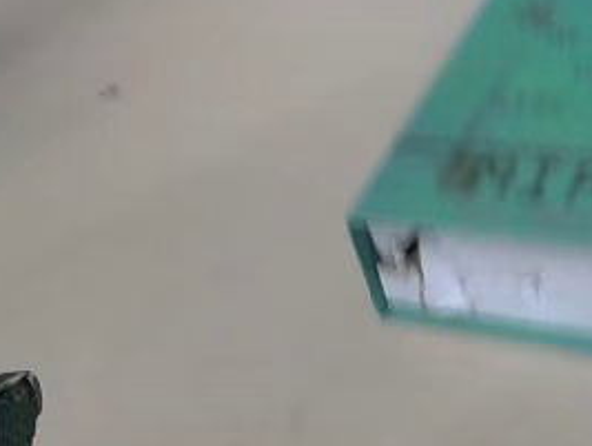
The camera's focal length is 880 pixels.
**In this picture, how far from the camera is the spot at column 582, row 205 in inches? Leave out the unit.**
7.0

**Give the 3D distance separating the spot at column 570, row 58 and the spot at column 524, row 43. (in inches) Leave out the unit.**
0.6

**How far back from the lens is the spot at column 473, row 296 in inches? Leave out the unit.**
7.5

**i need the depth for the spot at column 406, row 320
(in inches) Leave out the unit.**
8.2

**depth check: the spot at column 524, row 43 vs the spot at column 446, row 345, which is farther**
spot at column 524, row 43

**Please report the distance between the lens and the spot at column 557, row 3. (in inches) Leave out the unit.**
9.6

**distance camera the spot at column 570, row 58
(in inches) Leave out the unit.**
8.7

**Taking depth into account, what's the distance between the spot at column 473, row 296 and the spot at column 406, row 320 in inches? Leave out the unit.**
0.9

